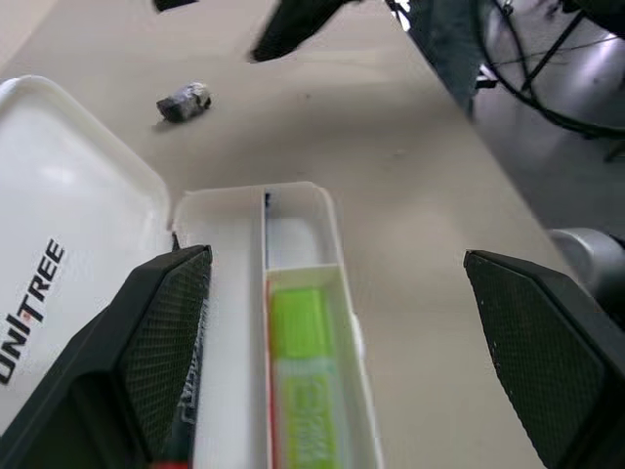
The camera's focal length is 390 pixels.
1. Tell me how far into the scene the surface at (x=312, y=92) sits, measured from the camera.
0.308 m.
2. Distance, the surface at (x=608, y=336) to the surface at (x=238, y=229)?
0.174 m.
3. depth from camera for the surface at (x=203, y=272)
0.102 m.
4. Of the surface at (x=164, y=134) and the surface at (x=608, y=336), which one is farther from the camera?
The surface at (x=164, y=134).
5. Would you say the surface at (x=238, y=229) is behind the surface at (x=355, y=423), depth-wise, from the camera's view? Reply YES or NO.
YES.
